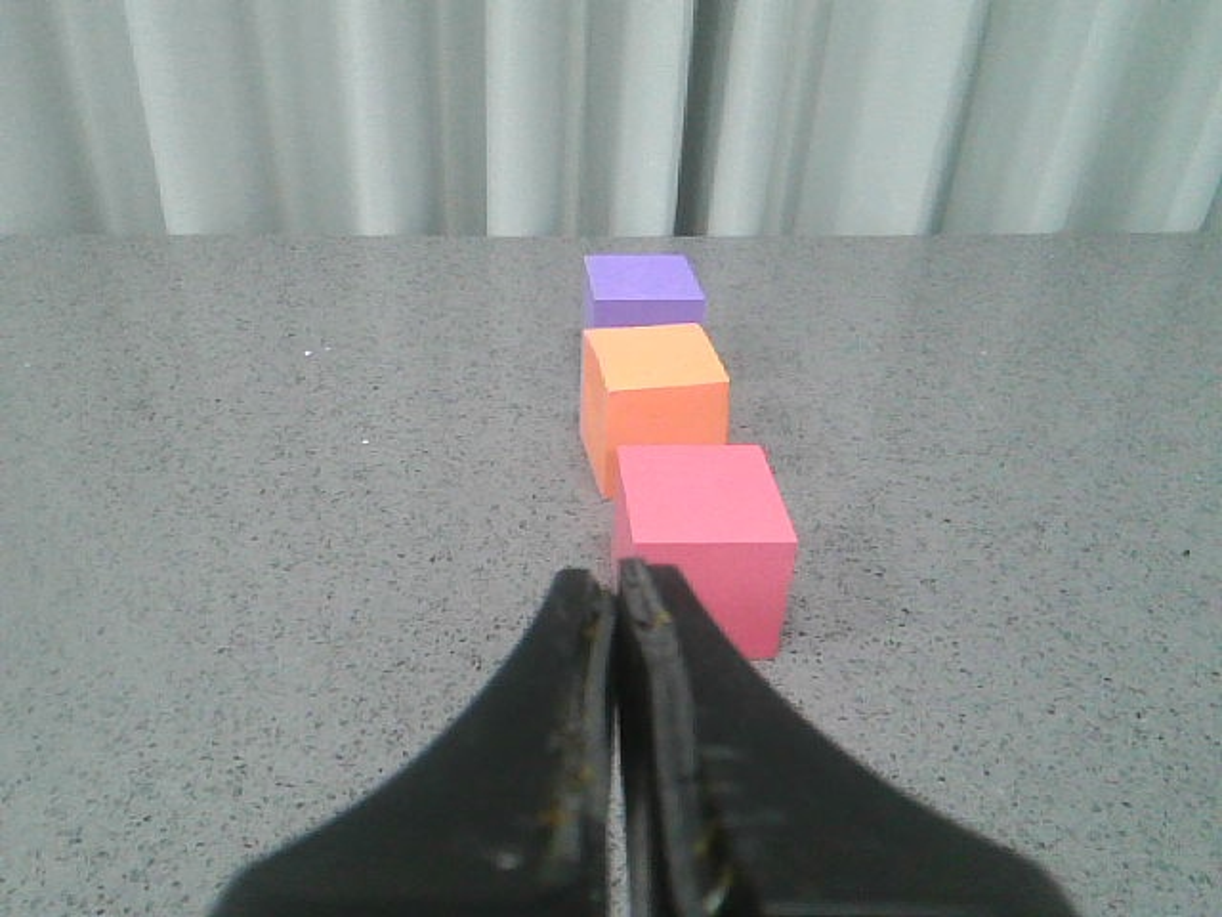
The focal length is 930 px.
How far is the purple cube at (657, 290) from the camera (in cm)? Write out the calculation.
True size ≈ 6.2 cm
Edge pixels: (587, 290), (701, 290)
Size in the image = 701 − 587 = 114 px
Distance from the camera = focal length × true size / size in the image = 930 × 6.2 / 114 = 50.6 cm
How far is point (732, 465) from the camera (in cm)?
37.0
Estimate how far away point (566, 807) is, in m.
0.068
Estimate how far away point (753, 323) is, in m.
0.611
